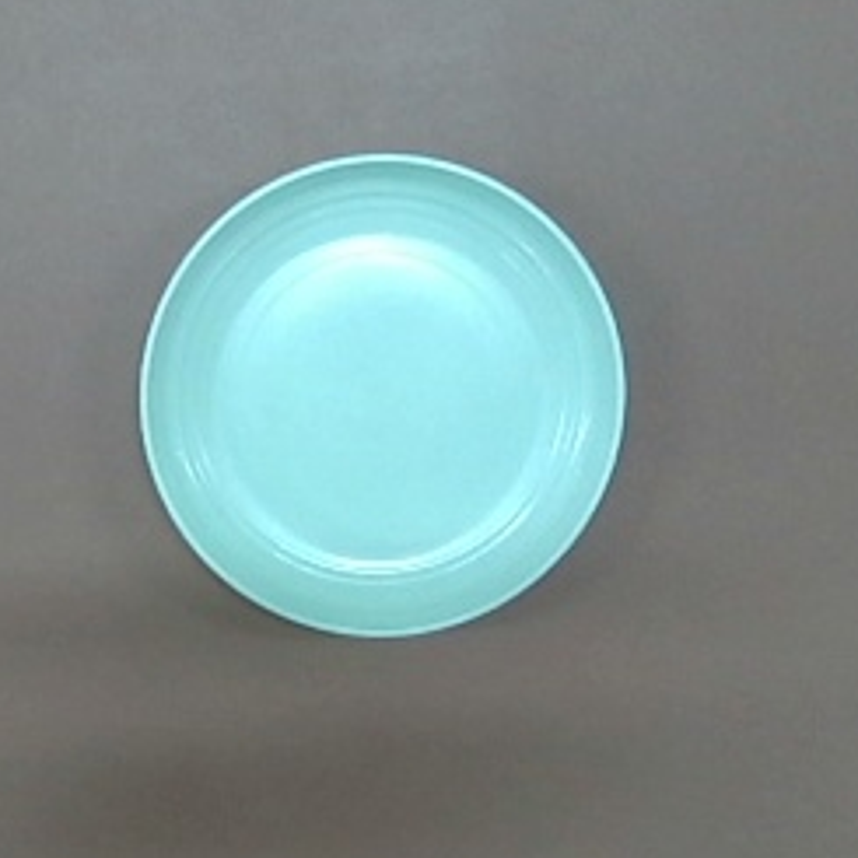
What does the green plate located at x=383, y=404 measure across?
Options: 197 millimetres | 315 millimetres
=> 197 millimetres
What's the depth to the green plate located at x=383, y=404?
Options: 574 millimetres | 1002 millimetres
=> 574 millimetres
